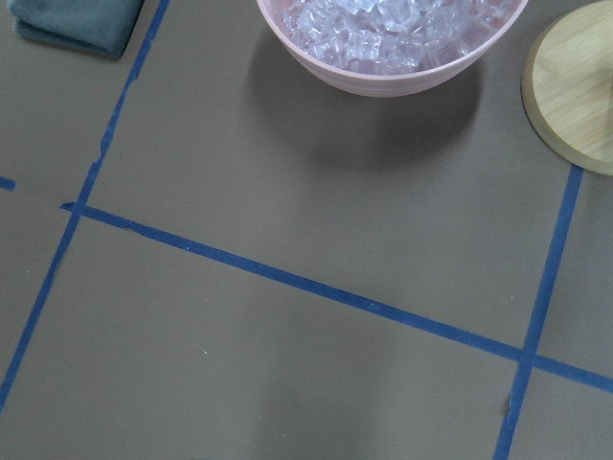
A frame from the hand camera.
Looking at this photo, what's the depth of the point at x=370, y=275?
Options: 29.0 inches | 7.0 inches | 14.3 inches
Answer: 14.3 inches
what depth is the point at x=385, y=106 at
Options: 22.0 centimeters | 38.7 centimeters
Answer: 38.7 centimeters
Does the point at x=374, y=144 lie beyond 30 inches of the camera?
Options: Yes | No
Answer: No
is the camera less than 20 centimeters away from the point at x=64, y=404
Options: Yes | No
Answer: No
